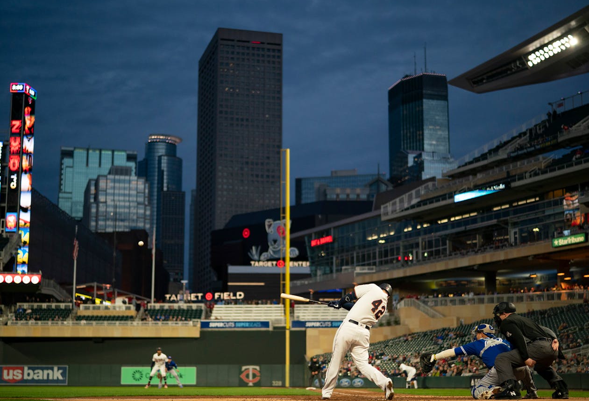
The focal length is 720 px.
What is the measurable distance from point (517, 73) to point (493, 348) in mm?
58018

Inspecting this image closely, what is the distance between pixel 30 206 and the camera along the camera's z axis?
5729cm

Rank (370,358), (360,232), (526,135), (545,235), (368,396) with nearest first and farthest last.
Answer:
(368,396) → (370,358) → (545,235) → (526,135) → (360,232)

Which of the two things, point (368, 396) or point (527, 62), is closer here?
point (368, 396)

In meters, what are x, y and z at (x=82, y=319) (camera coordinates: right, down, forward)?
(-15.12, 8.50, 51.82)

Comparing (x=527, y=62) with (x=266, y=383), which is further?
(x=527, y=62)

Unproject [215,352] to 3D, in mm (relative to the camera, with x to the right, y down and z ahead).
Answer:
(-5425, 10376, 49616)

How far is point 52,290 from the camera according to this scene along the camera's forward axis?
209 ft

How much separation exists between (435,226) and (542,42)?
60.3ft

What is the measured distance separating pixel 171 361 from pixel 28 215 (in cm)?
2743

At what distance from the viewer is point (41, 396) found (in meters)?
23.9

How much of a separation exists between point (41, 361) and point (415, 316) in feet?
84.2

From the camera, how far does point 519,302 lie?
4721 cm

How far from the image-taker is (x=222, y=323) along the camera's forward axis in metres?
50.1

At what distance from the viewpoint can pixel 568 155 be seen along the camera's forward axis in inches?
2123

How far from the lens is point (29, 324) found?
1907 inches

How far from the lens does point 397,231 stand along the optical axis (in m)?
71.0

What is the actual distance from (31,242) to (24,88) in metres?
23.2

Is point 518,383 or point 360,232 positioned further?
point 360,232

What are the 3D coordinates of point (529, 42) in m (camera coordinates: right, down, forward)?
(20.47, -13.76, 62.86)

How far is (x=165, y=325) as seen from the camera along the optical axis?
1939 inches

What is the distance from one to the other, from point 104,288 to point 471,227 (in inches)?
1419

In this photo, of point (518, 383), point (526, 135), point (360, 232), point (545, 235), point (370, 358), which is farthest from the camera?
point (360, 232)
